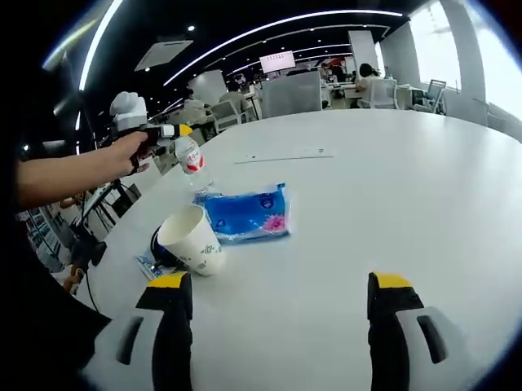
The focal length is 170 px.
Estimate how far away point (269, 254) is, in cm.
22.9
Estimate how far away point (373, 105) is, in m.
1.712
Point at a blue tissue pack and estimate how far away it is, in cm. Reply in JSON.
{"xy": [250, 216], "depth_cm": 27.6}
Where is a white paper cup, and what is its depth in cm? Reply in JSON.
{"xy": [200, 248], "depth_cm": 19.1}
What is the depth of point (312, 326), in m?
0.140
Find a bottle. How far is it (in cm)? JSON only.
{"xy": [191, 159], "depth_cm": 37.3}
